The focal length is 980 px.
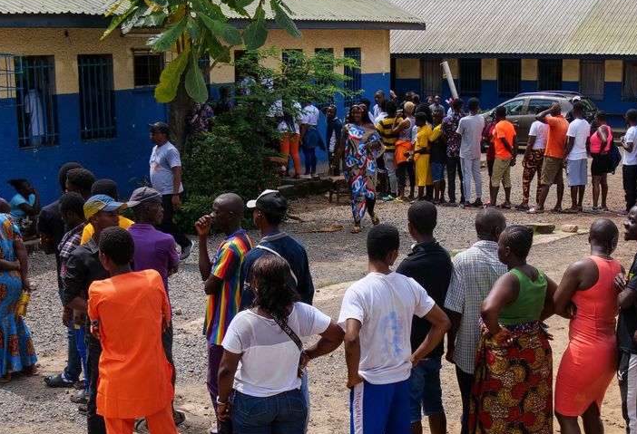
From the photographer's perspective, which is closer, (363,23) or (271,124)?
(271,124)

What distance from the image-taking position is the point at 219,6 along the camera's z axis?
1356cm

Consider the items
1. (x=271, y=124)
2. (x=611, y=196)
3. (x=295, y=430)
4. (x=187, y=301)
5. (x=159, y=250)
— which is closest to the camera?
(x=295, y=430)

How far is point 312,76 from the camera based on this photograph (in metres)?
15.5

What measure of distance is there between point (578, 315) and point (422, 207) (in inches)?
41.0

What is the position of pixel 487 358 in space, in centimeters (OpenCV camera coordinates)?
(94, 78, 543)

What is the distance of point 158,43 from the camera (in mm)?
12752

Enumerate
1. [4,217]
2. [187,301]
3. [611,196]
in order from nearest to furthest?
[4,217]
[187,301]
[611,196]

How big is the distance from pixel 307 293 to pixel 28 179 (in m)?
9.14

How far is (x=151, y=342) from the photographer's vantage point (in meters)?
5.16

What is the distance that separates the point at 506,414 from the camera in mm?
5458

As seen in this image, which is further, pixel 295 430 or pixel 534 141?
pixel 534 141

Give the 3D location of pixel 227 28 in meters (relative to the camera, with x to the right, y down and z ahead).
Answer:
(-1.21, -2.51, 13.00)

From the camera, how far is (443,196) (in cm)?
1615

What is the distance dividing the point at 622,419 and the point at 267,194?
341cm

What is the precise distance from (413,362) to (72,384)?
3.32 metres

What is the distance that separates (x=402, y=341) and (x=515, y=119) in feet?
65.6

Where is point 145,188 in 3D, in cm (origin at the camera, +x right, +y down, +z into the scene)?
(-112, -18, 632)

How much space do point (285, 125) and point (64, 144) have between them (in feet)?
10.8

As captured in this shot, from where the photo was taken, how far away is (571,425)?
18.0 feet

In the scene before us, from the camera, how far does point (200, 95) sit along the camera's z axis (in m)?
13.4

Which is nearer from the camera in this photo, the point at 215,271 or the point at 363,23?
the point at 215,271

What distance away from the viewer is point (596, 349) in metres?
5.38
